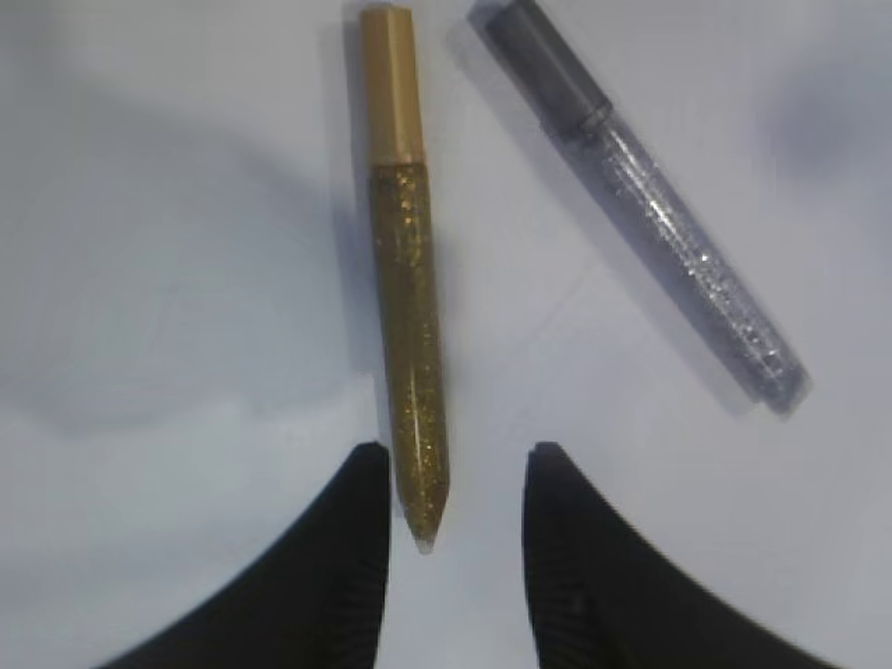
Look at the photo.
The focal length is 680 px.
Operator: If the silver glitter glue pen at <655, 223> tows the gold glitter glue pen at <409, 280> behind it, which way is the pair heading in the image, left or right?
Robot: Right.
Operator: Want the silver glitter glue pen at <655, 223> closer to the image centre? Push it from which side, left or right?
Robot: Right.
